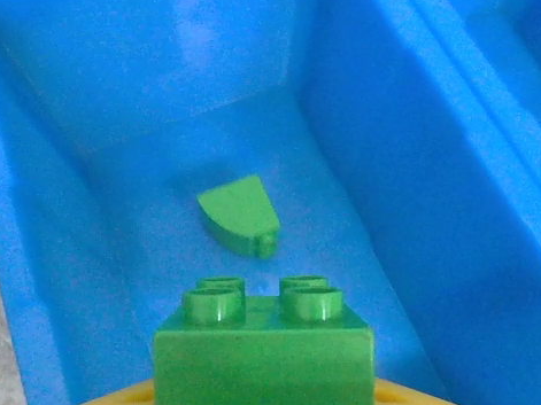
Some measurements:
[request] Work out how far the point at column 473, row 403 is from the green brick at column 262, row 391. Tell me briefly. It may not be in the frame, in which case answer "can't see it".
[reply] Straight-line distance, the point at column 473, row 403 to the green brick at column 262, row 391: 165mm.
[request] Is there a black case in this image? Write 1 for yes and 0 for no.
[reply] 0
